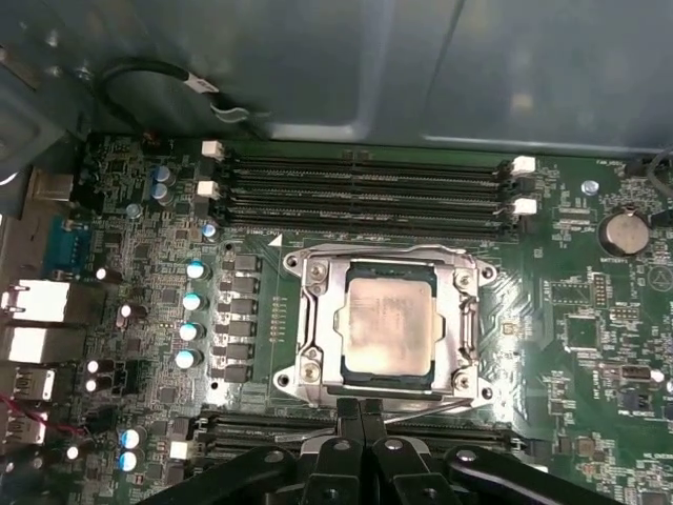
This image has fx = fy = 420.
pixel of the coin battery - column 621, row 233
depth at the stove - Can't see any stove.
